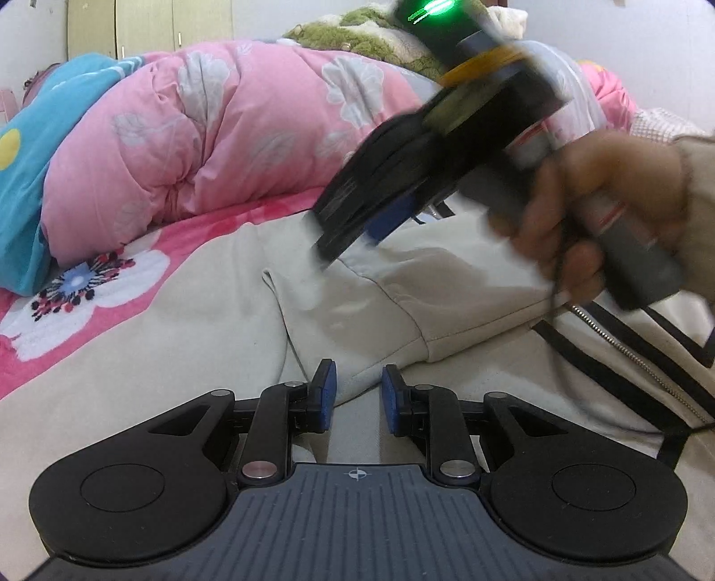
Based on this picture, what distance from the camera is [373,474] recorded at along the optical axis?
6.2 centimetres

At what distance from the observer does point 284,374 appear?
0.531 feet

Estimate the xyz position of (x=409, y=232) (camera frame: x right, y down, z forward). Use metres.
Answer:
(0.045, -0.054, 0.286)

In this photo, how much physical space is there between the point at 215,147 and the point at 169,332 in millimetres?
237

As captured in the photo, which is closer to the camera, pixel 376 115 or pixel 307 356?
pixel 307 356

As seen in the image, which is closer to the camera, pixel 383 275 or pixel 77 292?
pixel 383 275

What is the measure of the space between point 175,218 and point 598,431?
1.410 feet

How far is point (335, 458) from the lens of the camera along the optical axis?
0.408 ft

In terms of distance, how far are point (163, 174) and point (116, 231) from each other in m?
0.080

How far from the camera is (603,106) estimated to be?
53.5 centimetres

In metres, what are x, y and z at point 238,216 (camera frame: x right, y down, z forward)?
(-0.134, -0.087, 0.351)

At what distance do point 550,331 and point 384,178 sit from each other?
0.138 meters

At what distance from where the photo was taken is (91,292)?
244mm

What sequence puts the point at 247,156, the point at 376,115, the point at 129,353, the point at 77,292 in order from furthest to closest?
the point at 376,115, the point at 247,156, the point at 77,292, the point at 129,353

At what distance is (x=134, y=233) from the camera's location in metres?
0.306

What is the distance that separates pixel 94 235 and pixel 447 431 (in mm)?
370

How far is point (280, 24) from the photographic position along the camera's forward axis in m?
1.694

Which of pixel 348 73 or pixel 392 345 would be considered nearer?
pixel 392 345

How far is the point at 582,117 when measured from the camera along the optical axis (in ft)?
1.599

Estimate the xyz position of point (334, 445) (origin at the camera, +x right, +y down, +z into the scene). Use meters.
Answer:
(-0.010, 0.063, 0.129)

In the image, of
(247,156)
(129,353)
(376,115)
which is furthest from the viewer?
(376,115)

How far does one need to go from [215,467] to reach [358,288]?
0.157 m

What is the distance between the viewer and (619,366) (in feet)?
0.497
